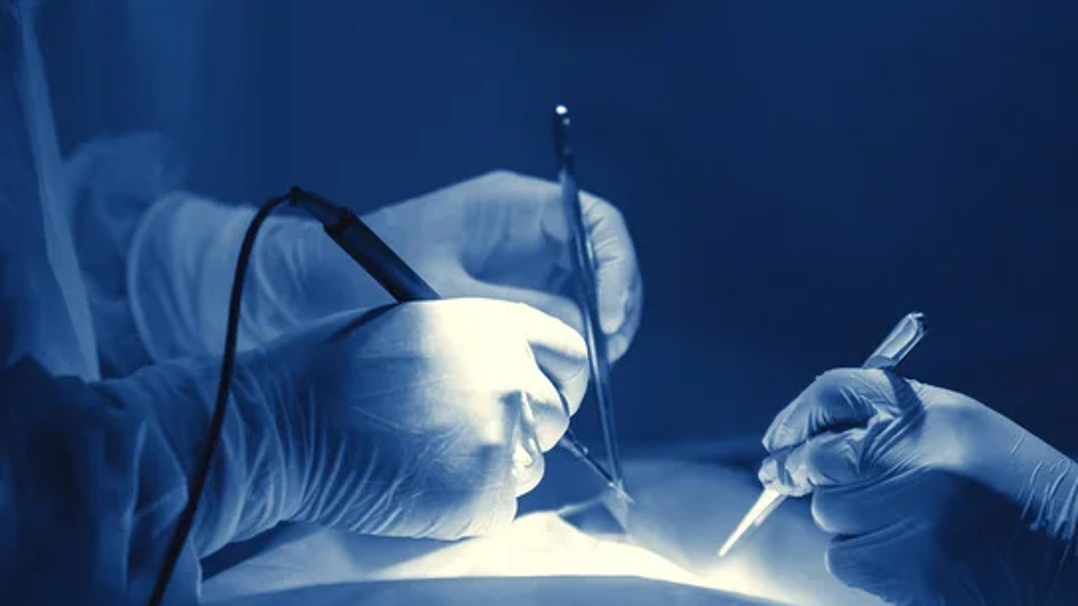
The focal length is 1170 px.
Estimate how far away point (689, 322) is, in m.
0.64
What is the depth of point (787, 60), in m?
0.58
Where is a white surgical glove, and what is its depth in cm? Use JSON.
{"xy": [326, 281], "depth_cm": 64.1}
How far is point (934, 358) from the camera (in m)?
0.59
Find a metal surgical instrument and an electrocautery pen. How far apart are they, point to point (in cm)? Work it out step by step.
Metal surgical instrument: at (586, 297), depth ≈ 56.4 cm
Electrocautery pen: at (402, 283), depth ≈ 48.2 cm
Offset across the image ≈ 7.7 cm
Depth offset = 56.4 − 48.2 = 8.2 cm
Straight-line distance = √(offset across the image² + depth offset²) = √(7.7² + 8.2²) = 11.2 cm
